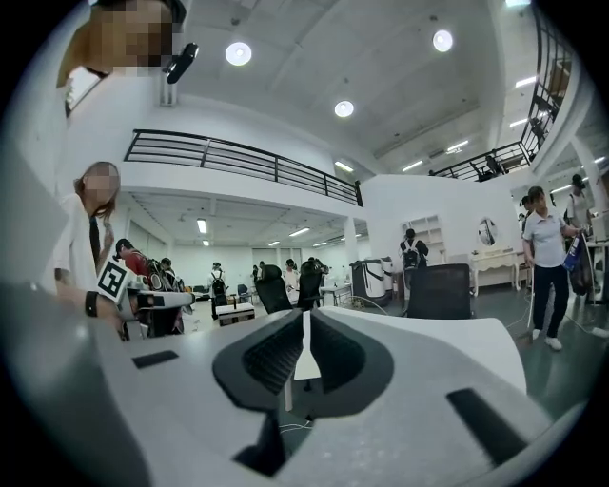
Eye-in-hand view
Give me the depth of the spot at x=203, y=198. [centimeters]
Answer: About 260.0 centimeters.
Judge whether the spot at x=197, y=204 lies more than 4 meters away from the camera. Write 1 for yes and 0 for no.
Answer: 0
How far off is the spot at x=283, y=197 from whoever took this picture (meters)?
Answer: About 2.912 meters.
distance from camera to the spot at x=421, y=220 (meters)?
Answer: About 2.982 meters.
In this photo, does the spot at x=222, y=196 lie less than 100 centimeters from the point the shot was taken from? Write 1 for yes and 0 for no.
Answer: 0
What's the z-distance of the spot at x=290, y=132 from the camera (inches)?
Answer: About 146.6 inches.
